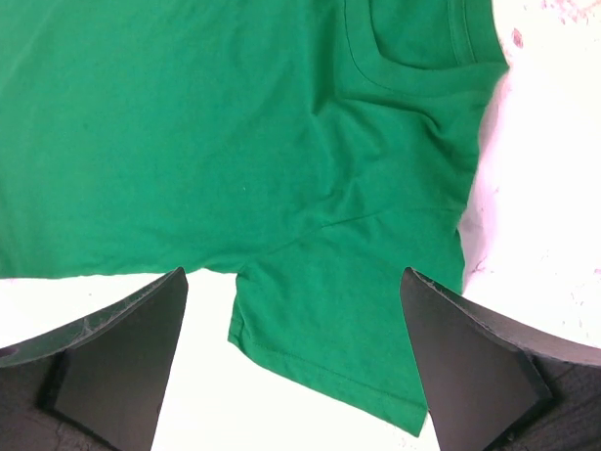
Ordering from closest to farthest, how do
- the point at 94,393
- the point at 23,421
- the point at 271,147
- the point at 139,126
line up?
the point at 23,421 < the point at 94,393 < the point at 271,147 < the point at 139,126

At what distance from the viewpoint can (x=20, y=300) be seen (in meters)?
0.476

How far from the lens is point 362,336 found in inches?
11.27

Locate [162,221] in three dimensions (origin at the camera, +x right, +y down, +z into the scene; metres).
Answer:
(-0.131, -0.004, 0.362)

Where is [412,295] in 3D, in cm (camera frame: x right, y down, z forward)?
(4.0, 2.5, 13.5)

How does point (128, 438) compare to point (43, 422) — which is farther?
point (128, 438)

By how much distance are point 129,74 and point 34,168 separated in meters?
0.183

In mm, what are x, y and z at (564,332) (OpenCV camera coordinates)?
(162, 66, 234)

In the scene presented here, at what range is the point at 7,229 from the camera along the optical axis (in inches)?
18.81

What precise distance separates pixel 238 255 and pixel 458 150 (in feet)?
0.621

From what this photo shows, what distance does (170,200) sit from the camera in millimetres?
356

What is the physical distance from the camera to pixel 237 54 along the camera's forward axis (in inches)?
12.47

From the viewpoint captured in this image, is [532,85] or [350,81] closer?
[532,85]

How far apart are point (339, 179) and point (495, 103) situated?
113 mm

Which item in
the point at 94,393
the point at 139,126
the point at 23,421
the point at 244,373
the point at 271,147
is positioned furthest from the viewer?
the point at 139,126

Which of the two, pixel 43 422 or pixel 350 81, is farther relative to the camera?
pixel 350 81

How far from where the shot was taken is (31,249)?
45.8cm

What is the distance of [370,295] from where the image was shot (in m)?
0.282

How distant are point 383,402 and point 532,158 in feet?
0.645

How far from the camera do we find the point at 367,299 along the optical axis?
28.3 cm

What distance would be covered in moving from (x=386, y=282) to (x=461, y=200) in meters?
0.077

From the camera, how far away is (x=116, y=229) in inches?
15.37
